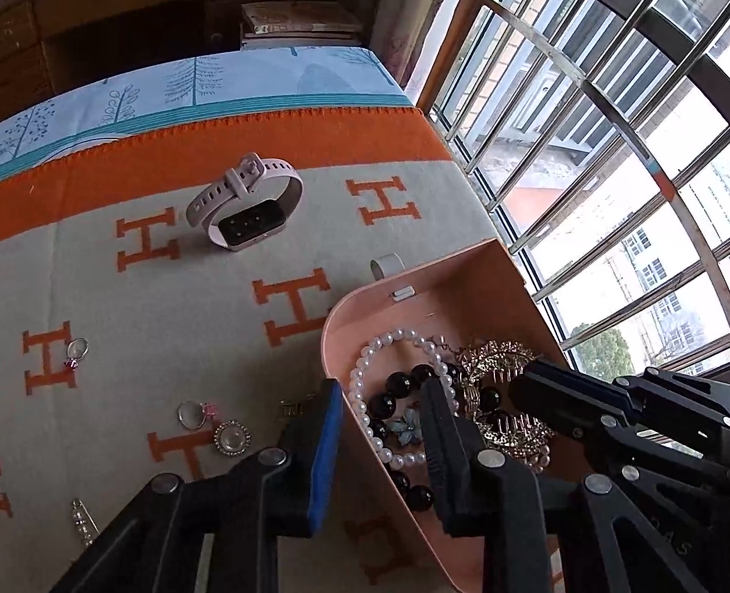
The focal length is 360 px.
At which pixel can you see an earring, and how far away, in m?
(77, 351), 0.165 m

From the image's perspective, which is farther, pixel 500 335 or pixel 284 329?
pixel 500 335

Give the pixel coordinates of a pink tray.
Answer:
(435, 284)

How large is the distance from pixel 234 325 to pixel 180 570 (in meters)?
0.161

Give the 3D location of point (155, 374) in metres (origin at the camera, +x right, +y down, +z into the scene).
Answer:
(-0.119, 0.043, 0.175)

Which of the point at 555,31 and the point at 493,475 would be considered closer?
the point at 493,475

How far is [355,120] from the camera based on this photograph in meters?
0.301

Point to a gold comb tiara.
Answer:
(494, 360)

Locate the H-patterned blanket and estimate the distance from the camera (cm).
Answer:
(85,278), 18.4 cm

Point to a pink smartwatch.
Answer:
[243,202]

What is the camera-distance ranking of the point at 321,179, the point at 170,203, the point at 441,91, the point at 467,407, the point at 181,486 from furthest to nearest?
the point at 441,91 → the point at 321,179 → the point at 170,203 → the point at 467,407 → the point at 181,486

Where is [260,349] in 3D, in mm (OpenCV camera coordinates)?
(-59, 30, 196)

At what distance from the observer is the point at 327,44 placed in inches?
25.10

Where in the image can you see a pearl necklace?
[375, 345]

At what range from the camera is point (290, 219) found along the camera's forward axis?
238mm

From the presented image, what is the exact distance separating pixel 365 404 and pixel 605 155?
560 mm

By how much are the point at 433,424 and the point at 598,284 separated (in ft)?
1.971

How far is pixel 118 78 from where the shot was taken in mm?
273

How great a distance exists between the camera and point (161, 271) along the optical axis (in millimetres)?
201

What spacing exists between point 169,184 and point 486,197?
72.0 cm

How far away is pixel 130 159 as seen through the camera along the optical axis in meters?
0.230

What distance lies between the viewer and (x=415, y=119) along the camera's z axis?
0.322 metres

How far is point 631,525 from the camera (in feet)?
0.153
